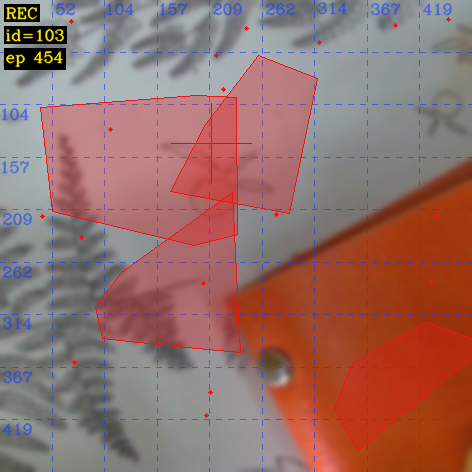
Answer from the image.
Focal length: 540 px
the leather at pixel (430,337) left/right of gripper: right
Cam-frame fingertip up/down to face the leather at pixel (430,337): up
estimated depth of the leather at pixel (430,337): 9.2 centimeters
